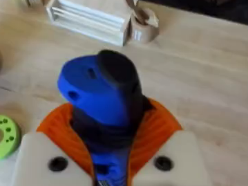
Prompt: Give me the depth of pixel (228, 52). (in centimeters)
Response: 63.7 cm

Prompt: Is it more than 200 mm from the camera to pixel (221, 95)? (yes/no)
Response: yes

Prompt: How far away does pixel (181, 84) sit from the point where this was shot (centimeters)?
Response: 59.5 cm

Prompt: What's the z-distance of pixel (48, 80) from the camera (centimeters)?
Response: 57.3 cm

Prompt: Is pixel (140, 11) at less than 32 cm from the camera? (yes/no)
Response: no

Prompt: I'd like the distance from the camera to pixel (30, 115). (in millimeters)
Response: 537 mm

